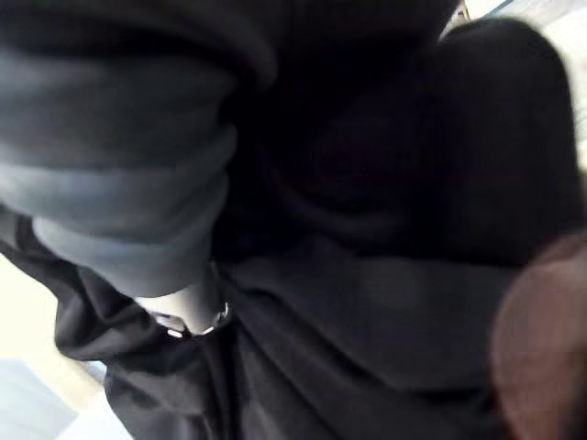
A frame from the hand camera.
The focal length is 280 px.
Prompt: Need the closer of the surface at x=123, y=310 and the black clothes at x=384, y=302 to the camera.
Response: black clothes at x=384, y=302

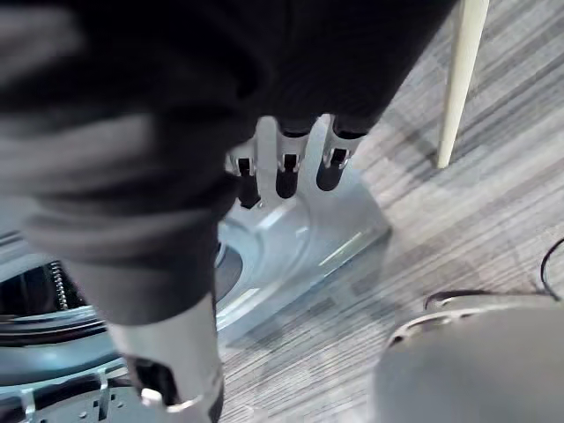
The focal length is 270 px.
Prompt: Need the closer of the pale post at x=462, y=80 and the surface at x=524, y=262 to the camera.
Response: pale post at x=462, y=80

